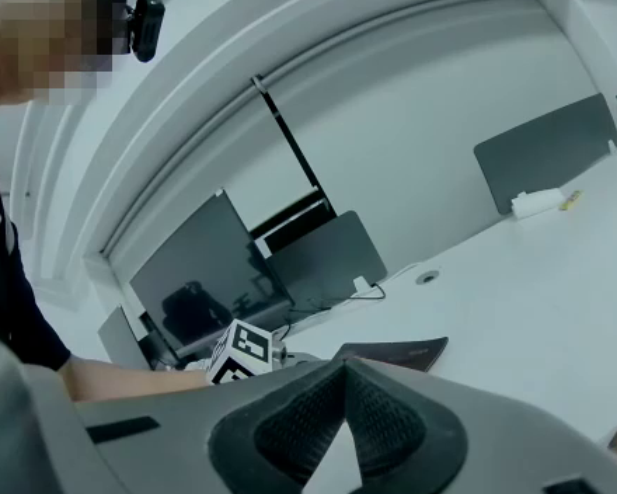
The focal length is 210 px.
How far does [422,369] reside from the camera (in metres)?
0.25

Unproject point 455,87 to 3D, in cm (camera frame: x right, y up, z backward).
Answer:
(60.2, 71.0, -65.8)

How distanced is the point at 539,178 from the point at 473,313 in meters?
0.58

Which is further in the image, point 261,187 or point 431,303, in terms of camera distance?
point 261,187

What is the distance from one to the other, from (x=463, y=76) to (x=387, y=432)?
46.98 inches

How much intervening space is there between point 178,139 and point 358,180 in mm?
960

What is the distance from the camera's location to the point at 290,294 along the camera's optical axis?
2.376 feet

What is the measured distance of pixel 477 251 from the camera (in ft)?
1.47

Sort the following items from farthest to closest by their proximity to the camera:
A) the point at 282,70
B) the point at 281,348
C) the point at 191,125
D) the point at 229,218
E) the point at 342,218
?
the point at 191,125 > the point at 282,70 > the point at 342,218 > the point at 229,218 > the point at 281,348

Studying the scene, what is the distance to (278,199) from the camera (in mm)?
981

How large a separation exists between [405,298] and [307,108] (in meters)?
0.88

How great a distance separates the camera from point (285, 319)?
0.75 meters

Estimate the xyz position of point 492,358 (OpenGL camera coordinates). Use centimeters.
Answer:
(22.8, -14.3, -18.6)

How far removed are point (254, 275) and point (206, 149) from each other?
849mm

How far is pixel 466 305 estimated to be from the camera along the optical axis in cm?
31.1

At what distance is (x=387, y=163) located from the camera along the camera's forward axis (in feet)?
2.66

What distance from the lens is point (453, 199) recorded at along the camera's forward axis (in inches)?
29.67

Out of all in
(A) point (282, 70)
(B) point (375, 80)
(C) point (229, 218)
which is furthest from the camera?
(A) point (282, 70)

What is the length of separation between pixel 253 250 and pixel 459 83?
1.07 m

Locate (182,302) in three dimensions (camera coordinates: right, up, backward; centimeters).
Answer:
(-42.9, -18.2, -67.4)

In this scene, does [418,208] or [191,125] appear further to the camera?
[191,125]

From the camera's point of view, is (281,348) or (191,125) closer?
(281,348)

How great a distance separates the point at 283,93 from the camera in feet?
2.88
